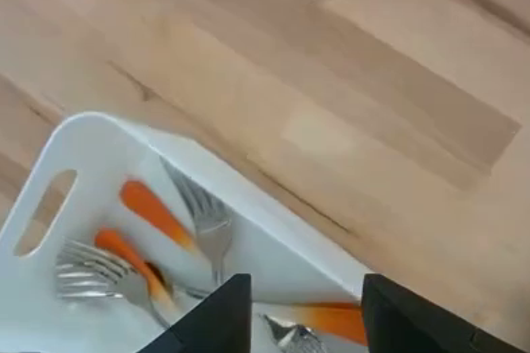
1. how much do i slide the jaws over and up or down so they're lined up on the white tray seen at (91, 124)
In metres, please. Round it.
Left by 0.09 m and up by 0.03 m.
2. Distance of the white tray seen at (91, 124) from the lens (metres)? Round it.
0.19 m.
